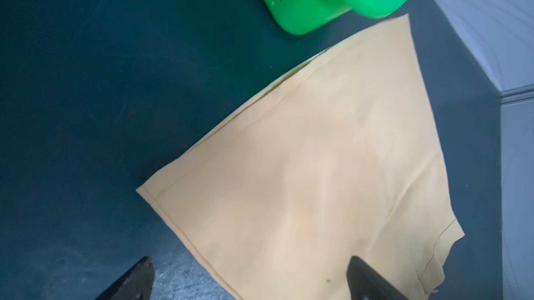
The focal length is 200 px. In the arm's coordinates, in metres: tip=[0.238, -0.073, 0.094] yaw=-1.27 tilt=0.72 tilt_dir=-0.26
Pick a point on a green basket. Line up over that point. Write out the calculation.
Green basket: at (302, 8)
Spot straight below the gripper: (206, 234)
Offset right in the picture ≈ 0.074 m
Offset up in the picture ≈ 0.191 m
Picture right, in the arm's axes = (cos(yaw), sin(yaw)) = (cos(-1.27), sin(-1.27)) = (0.296, -0.955)
Picture up, in the arm's axes = (-sin(yaw), cos(yaw)) = (0.955, 0.296)
Move = offset right × picture right + offset up × picture up = 0.074 × (0.296, -0.955) + 0.191 × (0.955, 0.296) = (0.204, -0.014) m
Target = tip + move = (0.238, -0.073) + (0.204, -0.014) = (0.442, -0.087) m
Length of the move = √(0.204² + (-0.014)²) = 0.204 m
Lined up already (within 0.02 m)? 0.204 ≥ 0.02, so no
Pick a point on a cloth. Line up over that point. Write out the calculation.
Cloth: at (314, 182)
Spot straight below the gripper: (206, 234)
Offset right in the picture ≈ 0.119 m
Offset up in the picture ≈ 0.043 m
Picture right, in the arm's axes = (cos(yaw), sin(yaw)) = (cos(-1.27), sin(-1.27)) = (0.296, -0.955)
Picture up, in the arm's axes = (-sin(yaw), cos(yaw)) = (0.955, 0.296)
Move = offset right × picture right + offset up × picture up = 0.119 × (0.296, -0.955) + 0.043 × (0.955, 0.296) = (0.076, -0.101) m
Target = tip + move = (0.238, -0.073) + (0.076, -0.101) = (0.314, -0.174) m
Length of the move = √(0.076² + (-0.101)²) = 0.126 m
Lined up already (within 0.02 m)? 0.126 ≥ 0.02, so no
